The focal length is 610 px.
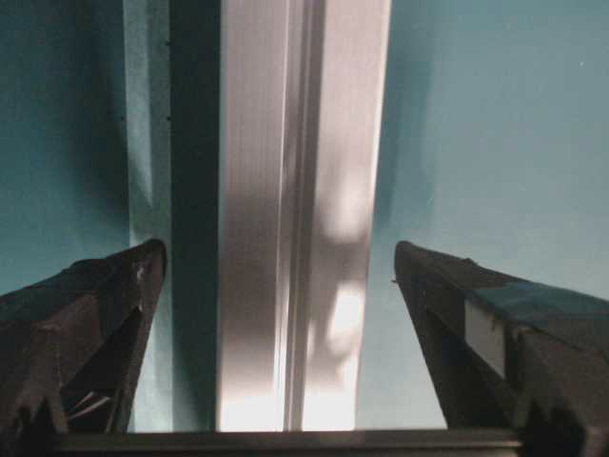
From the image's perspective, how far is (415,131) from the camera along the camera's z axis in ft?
0.572

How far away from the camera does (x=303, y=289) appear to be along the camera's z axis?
0.128 m

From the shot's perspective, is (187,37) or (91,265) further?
(187,37)

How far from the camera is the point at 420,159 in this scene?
177mm

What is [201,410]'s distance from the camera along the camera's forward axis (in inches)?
7.66

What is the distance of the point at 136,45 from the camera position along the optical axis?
0.164m

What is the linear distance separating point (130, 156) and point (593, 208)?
13.9 cm

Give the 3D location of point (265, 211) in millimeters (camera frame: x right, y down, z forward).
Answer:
(-6, -3, 121)

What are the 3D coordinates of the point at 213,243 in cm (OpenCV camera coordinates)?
(-2.4, 0.6, 18.0)

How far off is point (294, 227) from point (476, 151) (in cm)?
7.7

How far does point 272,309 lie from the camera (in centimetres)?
12.7

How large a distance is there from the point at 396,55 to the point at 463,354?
8.4 cm

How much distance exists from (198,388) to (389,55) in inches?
4.60

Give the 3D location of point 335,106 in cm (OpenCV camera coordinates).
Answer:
(0.8, -2.3, 11.7)

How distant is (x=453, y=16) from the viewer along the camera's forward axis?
0.166m

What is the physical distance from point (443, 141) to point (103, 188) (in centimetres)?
9.9

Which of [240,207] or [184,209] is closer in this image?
[240,207]

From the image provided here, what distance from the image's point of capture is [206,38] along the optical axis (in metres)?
0.164

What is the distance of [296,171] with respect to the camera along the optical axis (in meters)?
0.123

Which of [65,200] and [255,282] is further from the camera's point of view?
[65,200]
